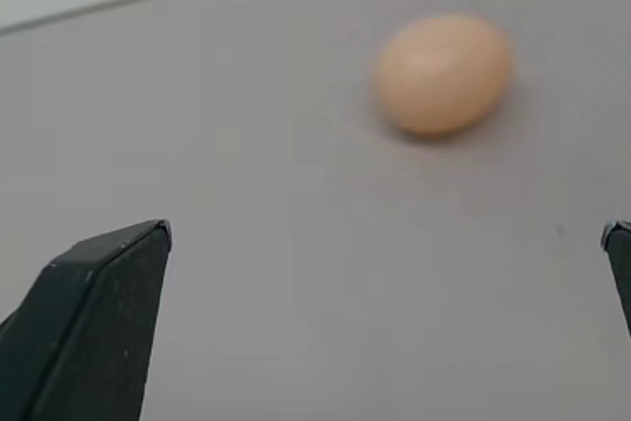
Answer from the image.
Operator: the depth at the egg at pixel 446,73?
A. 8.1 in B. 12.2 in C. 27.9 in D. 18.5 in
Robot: A
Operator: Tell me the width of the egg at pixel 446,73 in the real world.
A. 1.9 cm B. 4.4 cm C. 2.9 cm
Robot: B
